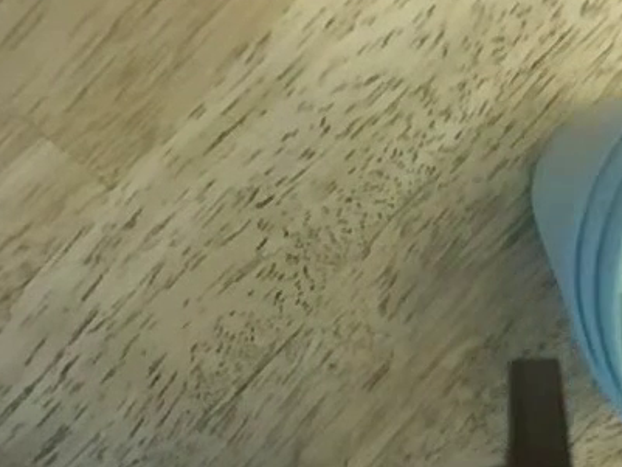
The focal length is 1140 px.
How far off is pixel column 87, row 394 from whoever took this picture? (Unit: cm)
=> 35.6 cm.
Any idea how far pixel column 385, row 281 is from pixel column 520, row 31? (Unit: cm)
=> 8.5 cm.
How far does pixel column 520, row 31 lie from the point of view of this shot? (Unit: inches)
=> 13.0 in.
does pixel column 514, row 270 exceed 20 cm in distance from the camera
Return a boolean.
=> True
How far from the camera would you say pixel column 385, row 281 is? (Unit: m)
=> 0.349 m.
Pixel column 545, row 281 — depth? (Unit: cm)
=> 35.0 cm.
